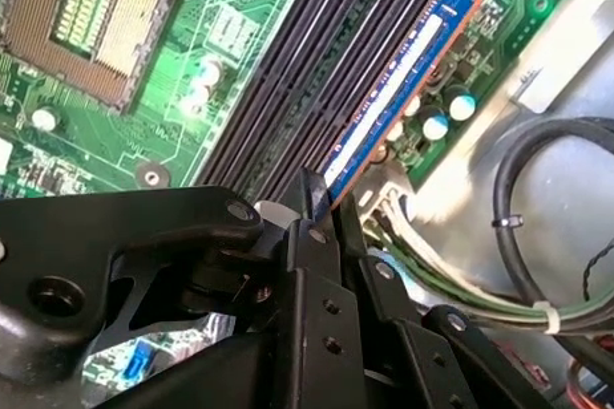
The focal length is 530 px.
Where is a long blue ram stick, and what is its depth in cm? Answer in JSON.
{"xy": [453, 4], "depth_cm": 13.6}
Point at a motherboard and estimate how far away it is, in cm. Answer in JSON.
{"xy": [57, 57], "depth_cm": 16.2}
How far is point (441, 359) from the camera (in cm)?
9.5
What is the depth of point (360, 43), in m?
0.15
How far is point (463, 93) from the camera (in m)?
0.16
